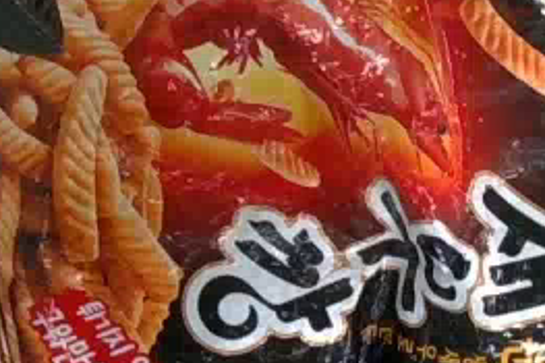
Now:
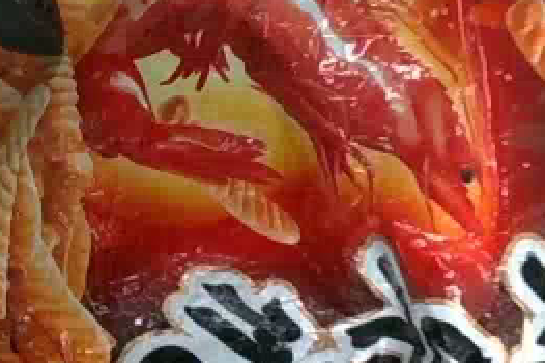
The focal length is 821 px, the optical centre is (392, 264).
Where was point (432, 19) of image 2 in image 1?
[407, 14]
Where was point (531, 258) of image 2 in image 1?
[489, 189]
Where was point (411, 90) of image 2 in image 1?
[398, 67]
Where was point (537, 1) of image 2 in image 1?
out of view
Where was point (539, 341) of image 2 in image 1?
[500, 249]
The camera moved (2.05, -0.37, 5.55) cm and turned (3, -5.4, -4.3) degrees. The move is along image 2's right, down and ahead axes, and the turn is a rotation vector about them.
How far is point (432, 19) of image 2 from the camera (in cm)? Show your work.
Same point in image 1: (407, 14)
Lens distortion: small
With the camera's turn undone = (407, 14) rotated by (-3, 5.4, 4.3) degrees = (501, 63)
Shift in x = 501 − 432 = 69 px
Pixels from centre = 501 − 392 = 109 px
Depth = (focal length × move right − pixels from centre × move ahead) / shift = (821 × 2.05 − 109 × 5.55) / 69 = (1683.05 − 604.95) / 69 = 1078.1 / 69 = 15.6 cm
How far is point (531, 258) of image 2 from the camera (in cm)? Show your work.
Same point in image 1: (489, 189)
Lens distortion: small
With the camera's turn undone = (489, 189) rotated by (-3, 5.4, 4.3) degrees = (572, 242)
Shift in x = 572 − 531 = 41 px
Pixels from centre = 572 − 392 = 180 px
Depth = (focal length × move right − pixels from centre × move ahead) / shift = (821 × 2.05 − 180 × 5.55) / 41 = (1683.05 − 999) / 41 = 684.05 / 41 = 16.7 cm
